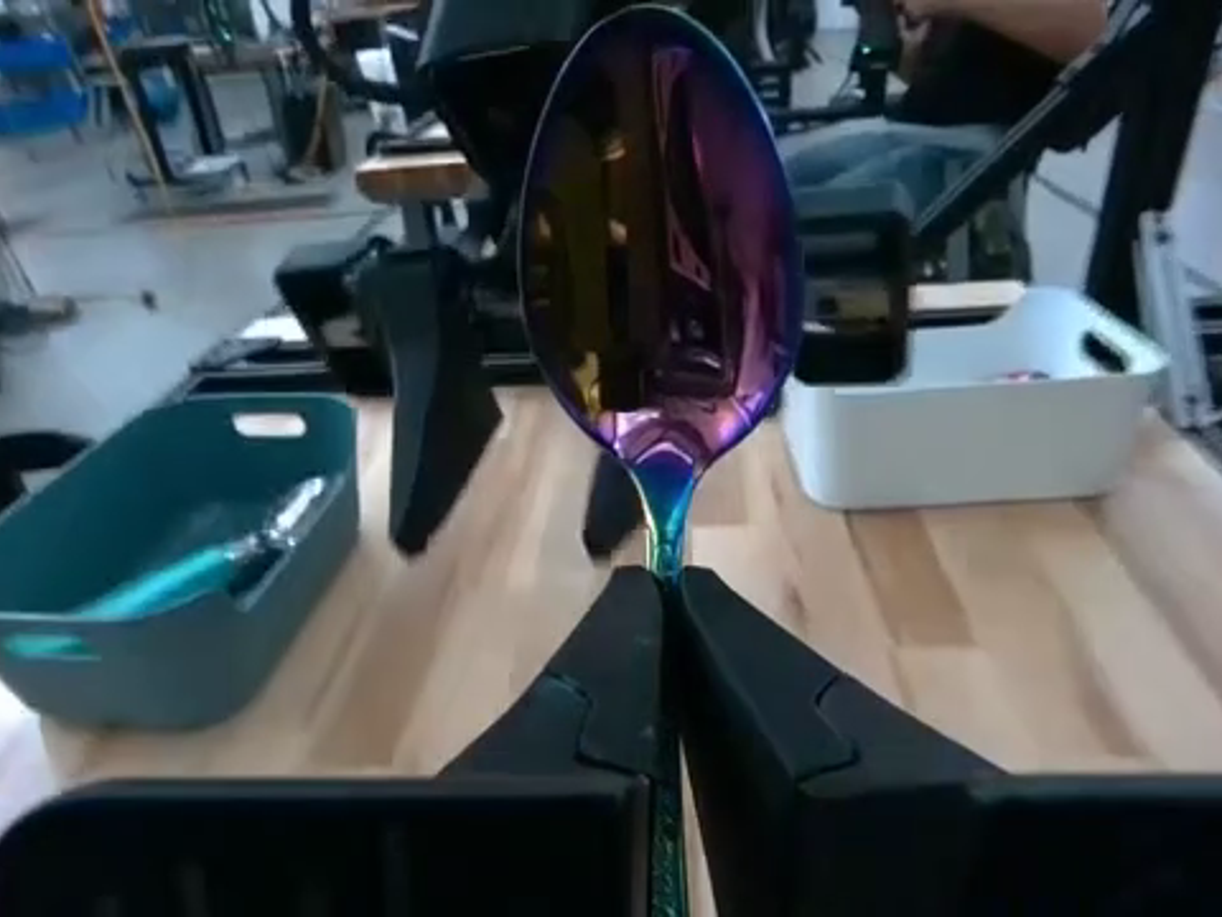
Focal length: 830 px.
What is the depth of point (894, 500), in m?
0.47
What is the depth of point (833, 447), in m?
0.46
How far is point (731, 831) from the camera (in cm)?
7.6
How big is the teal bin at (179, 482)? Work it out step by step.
Real size ≈ 21.5 cm
Edges: (21, 695), (356, 418)
Size in pixels = √((356 - 21)² + (695 - 418)²) = 435 px
